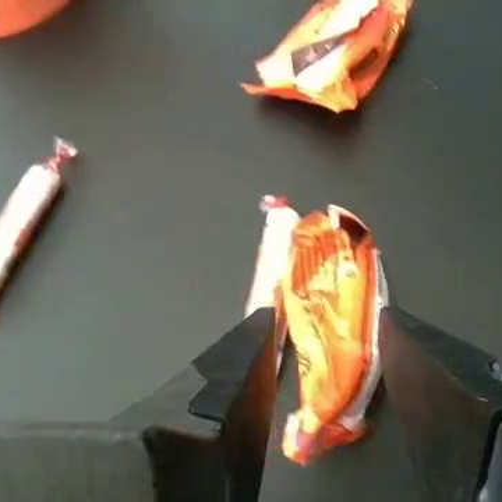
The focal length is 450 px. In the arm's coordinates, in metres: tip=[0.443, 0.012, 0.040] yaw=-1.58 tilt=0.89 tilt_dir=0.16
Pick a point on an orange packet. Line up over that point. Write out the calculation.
Orange packet: at (335, 294)
Going straight down, the gripper lands at: (339, 352)
Gap right in the picture ≈ 0.000 m
Gap up in the picture ≈ 0.018 m
Picture right, in the arm's axes = (cos(yaw), sin(yaw)) = (cos(-1.58), sin(-1.58)) = (-0.009, -1.000)
Picture up, in the arm's axes = (-sin(yaw), cos(yaw)) = (1.000, -0.009)
Move = gap right × picture right + gap up × picture up = 0.000 × (-0.009, -1.000) + 0.018 × (1.000, -0.009) = (0.018, 0.000) m
Target = tip + move = (0.443, 0.012) + (0.018, 0.000) = (0.461, 0.012) m
Length of the move = √(0.018² + 0.000²) = 0.018 m
Already lined up (within 0.02 m)? 0.018 < 0.02, so yes
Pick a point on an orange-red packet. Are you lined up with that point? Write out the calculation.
Orange-red packet: at (322, 69)
Going straight down, the gripper lands at: (339, 352)
Gap right in the picture ≈ 0.000 m
Gap up in the picture ≈ 0.115 m
Picture right, in the arm's axes = (cos(yaw), sin(yaw)) = (cos(-1.58), sin(-1.58)) = (-0.009, -1.000)
Picture up, in the arm's axes = (-sin(yaw), cos(yaw)) = (1.000, -0.009)
Move = gap right × picture right + gap up × picture up = 0.000 × (-0.009, -1.000) + 0.115 × (1.000, -0.009) = (0.115, -0.001) m
Target = tip + move = (0.443, 0.012) + (0.115, -0.001) = (0.558, 0.011) m
Length of the move = √(0.115² + (-0.001)²) = 0.115 m
Lined up (within 0.02 m)? 0.115 ≥ 0.02, so no
